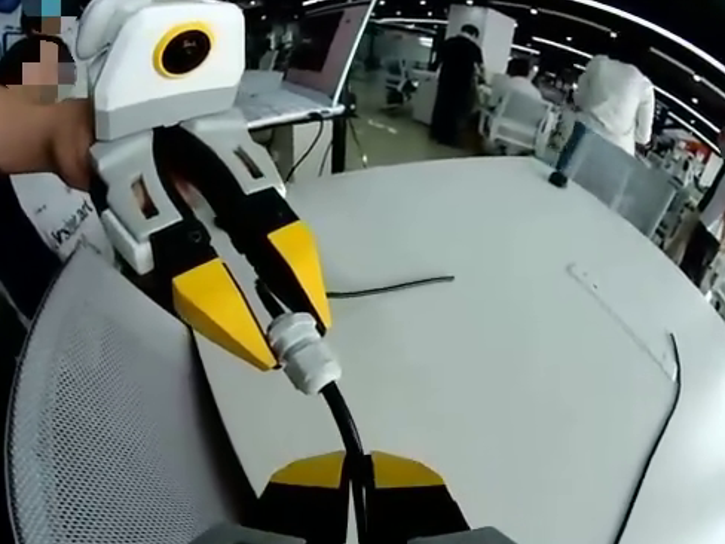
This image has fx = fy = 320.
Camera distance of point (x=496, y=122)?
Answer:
95.7 in
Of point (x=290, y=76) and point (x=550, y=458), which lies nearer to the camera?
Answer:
point (x=550, y=458)
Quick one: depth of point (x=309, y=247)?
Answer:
5.4 in
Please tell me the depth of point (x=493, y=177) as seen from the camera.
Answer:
30.3 in
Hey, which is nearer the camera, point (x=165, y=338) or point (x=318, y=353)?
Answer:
point (x=318, y=353)
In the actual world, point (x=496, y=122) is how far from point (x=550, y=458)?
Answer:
113.1 in
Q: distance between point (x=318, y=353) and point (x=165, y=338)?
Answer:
10.2 in
